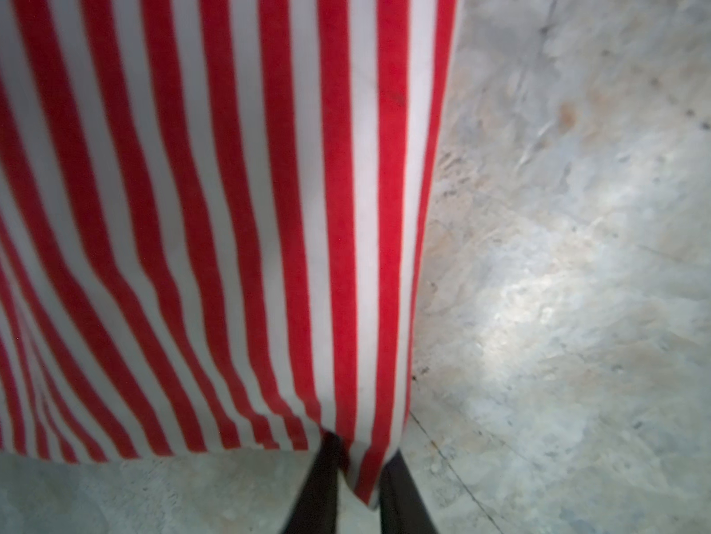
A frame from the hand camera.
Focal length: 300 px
the surface at (287,93) or the surface at (529,497) farther away	The surface at (529,497)
distance from camera to the surface at (253,246)	76 millimeters
estimated depth of the surface at (490,373)	88 millimeters
closer: the surface at (316,432) or the surface at (646,98)	The surface at (646,98)
dist the surface at (287,93) to the surface at (529,497)	132 millimeters
range the surface at (253,246) to the surface at (316,432)	58 millimeters
